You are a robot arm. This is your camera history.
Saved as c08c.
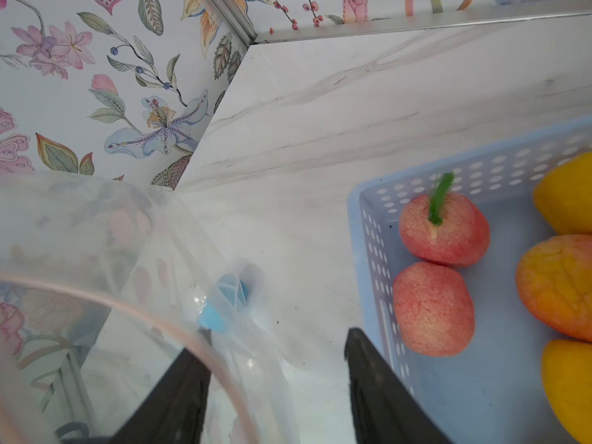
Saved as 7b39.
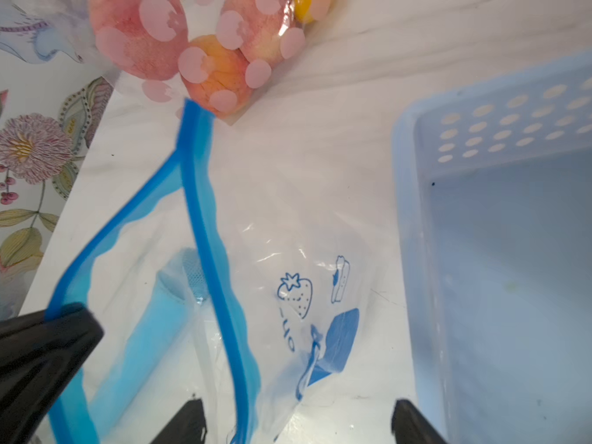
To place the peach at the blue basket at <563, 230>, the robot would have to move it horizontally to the right in the image.
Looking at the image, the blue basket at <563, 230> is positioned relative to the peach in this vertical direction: down.
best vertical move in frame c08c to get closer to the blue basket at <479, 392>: down
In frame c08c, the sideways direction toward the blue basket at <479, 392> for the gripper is right.
